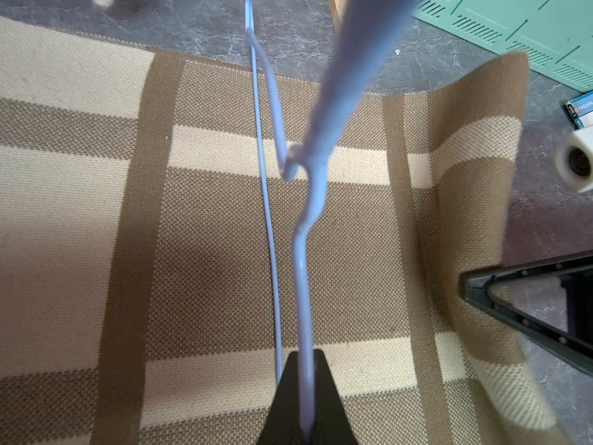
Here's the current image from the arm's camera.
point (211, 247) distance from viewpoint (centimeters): 16.8
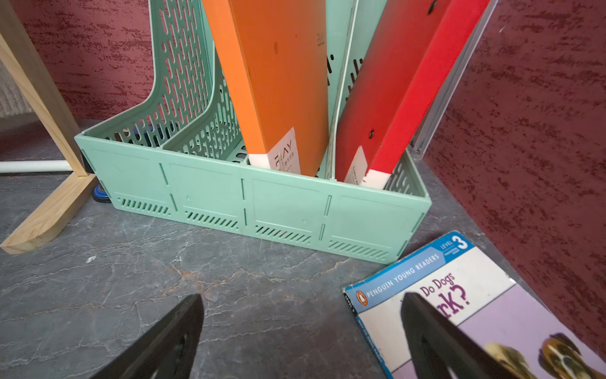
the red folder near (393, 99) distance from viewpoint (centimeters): 16.1
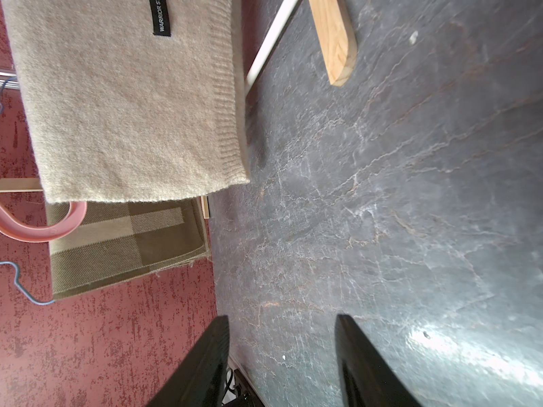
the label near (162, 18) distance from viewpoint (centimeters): 26.2
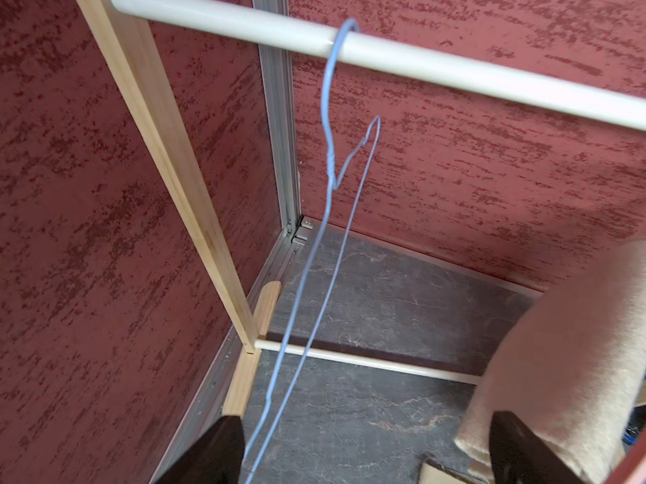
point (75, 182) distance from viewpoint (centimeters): 25.3
